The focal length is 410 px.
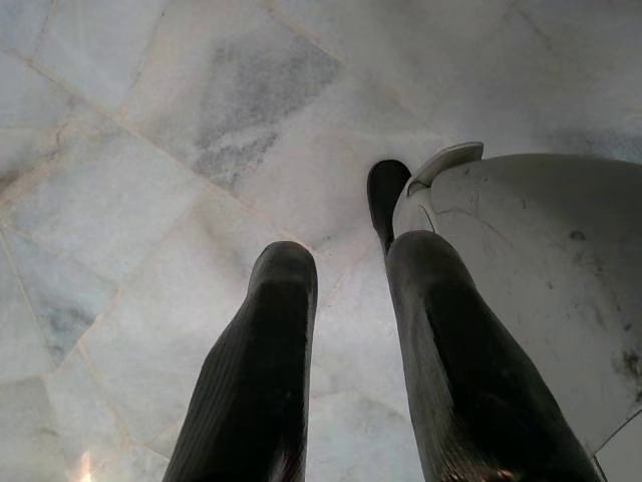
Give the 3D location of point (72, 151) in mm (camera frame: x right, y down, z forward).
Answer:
(-393, -139, 630)

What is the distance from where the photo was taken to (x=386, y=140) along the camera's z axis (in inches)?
23.83

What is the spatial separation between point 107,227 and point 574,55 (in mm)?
755

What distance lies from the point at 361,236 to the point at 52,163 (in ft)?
1.65

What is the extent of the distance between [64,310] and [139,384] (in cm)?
17.8

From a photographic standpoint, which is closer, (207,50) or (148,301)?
(207,50)

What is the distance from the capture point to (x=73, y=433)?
0.72 m

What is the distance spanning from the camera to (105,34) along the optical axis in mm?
598

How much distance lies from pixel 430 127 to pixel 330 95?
157mm

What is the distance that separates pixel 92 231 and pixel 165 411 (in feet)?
1.09

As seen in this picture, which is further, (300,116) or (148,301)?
(148,301)

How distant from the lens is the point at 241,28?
23.11 inches

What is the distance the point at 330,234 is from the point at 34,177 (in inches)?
18.98

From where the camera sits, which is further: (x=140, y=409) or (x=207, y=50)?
(x=140, y=409)

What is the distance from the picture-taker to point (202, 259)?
0.65 meters

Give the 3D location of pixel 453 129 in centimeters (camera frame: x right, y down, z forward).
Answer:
(19.6, -16.4, 59.8)

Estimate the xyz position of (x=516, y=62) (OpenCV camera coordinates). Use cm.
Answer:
(28.1, -25.5, 57.7)

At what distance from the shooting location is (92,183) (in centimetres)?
63.7

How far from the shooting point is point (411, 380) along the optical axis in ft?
0.26

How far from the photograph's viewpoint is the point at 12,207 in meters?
0.65

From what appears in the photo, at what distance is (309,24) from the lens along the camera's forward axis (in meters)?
0.58
